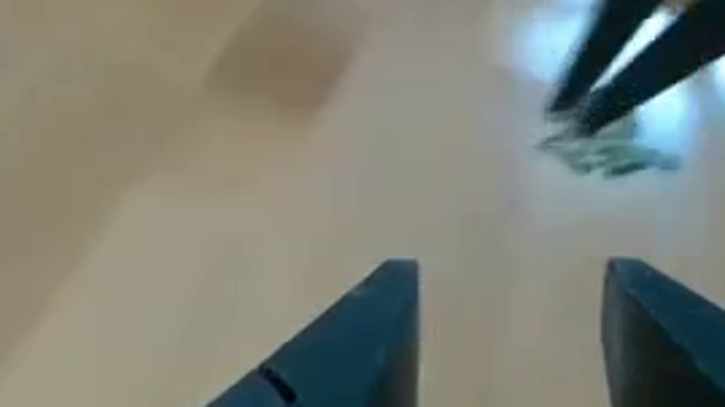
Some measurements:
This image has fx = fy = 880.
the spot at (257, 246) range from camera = 12.0 inches
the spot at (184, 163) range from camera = 12.3 inches
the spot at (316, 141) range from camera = 13.6 inches
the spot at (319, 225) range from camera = 12.6 inches
